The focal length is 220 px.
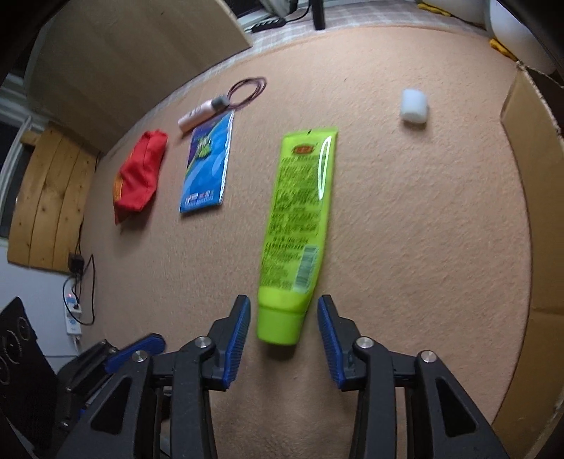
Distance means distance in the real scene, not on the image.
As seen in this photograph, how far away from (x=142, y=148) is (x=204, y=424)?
0.945 feet

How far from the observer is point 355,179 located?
0.14m

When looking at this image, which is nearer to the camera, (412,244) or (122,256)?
(412,244)

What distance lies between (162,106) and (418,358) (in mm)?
494

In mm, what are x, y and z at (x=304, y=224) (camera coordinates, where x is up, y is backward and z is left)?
(13, -131, -13)

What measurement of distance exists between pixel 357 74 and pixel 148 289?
318 mm

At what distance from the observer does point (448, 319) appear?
96 mm

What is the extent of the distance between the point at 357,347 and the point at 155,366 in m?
0.08

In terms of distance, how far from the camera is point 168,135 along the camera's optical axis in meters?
0.26

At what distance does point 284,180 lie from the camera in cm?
14.5

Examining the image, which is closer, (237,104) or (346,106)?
(346,106)

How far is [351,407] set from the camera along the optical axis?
0.11 metres

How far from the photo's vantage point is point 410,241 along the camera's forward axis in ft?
0.38

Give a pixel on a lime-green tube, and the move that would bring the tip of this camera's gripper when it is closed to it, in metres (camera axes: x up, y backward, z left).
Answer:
[300,211], offset (0.057, -0.005, -0.010)

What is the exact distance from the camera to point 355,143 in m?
0.14

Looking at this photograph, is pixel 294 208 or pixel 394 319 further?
pixel 294 208

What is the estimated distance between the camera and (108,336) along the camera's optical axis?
267 mm

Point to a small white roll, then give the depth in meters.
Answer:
(414,105), 0.111 meters

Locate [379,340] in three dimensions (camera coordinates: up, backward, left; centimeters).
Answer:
(-5.8, -11.3, -5.8)
